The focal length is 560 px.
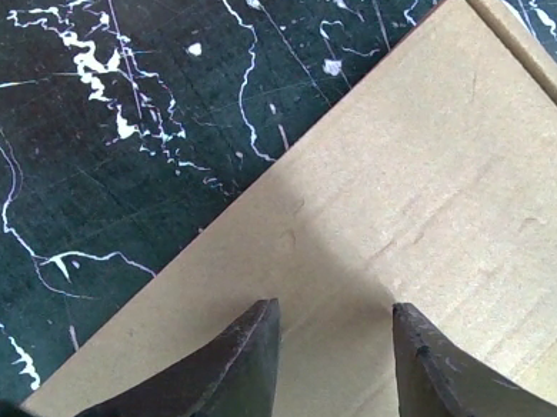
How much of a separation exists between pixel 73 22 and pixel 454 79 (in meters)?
0.132

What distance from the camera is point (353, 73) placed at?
0.666 ft

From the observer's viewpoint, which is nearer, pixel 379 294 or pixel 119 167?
pixel 379 294

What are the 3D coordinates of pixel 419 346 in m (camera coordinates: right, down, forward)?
(0.027, 0.027, 0.105)

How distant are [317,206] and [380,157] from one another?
0.072ft

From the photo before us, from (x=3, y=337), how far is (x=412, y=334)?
14.9 cm

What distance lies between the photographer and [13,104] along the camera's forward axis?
0.662 feet

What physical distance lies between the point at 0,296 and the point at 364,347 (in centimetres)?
12.8

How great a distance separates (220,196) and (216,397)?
4.90 inches

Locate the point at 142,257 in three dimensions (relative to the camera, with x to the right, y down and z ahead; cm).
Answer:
(-4.7, 1.7, 20.0)

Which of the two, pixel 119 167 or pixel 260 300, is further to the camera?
pixel 119 167

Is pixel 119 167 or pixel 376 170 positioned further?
pixel 119 167

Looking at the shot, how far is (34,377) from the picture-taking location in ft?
0.649

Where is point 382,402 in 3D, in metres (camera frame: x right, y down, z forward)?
(0.028, 0.053, 0.148)

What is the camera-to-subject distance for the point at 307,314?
5.87 inches

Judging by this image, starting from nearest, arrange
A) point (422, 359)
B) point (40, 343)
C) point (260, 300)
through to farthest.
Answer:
point (422, 359) < point (260, 300) < point (40, 343)

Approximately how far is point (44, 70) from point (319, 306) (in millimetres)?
128

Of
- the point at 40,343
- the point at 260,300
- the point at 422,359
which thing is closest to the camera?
the point at 422,359

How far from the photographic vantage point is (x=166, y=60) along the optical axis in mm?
203

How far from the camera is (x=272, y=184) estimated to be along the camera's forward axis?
5.94 inches

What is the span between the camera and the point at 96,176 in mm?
201

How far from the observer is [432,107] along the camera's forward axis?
15.2 centimetres

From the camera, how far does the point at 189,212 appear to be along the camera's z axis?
201mm
